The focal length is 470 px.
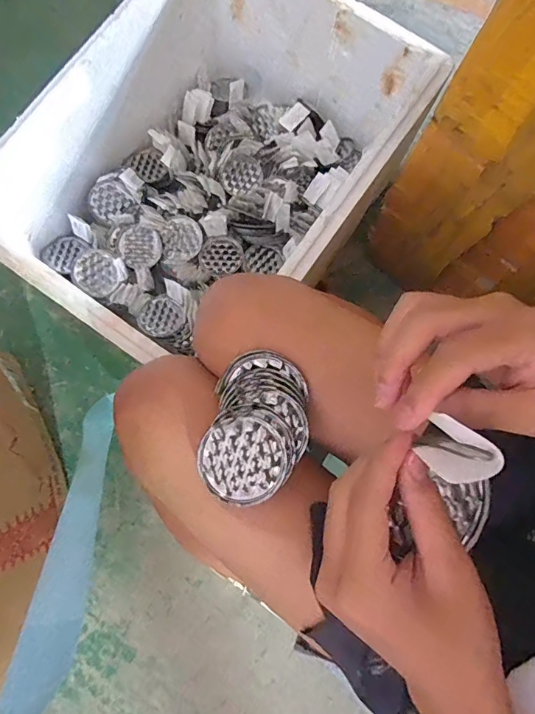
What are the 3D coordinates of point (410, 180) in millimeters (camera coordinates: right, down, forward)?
(194, -241, 632)

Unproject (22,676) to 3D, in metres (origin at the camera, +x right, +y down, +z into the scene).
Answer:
(-0.192, 0.248, 0.371)

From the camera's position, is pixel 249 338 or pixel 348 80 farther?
pixel 348 80

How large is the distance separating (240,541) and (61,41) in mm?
1113

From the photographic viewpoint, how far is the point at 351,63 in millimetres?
721

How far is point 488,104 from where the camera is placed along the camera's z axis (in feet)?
1.51

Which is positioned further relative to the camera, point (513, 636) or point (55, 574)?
point (55, 574)

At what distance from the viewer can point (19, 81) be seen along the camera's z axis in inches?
38.41

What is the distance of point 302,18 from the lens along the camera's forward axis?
27.63 inches

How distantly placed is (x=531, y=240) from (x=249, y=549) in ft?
1.58

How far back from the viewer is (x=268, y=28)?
760 mm

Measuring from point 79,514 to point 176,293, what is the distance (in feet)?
1.23

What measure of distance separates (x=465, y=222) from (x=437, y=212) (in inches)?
1.73

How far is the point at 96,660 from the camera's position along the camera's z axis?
0.78 meters

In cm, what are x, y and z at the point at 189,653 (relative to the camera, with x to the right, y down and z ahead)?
(-13.1, 49.1, 79.3)

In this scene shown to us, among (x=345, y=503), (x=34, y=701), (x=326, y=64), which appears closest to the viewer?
(x=345, y=503)

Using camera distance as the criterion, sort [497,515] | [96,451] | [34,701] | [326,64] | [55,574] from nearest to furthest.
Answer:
[34,701] → [497,515] → [55,574] → [96,451] → [326,64]

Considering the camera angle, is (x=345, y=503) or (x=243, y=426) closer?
(x=345, y=503)

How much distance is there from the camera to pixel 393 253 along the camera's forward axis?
80.2 cm

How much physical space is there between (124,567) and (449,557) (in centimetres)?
69.6

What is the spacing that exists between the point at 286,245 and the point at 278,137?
21.3cm

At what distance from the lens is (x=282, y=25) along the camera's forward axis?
29.08 inches

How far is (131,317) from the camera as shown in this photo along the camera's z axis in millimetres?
783
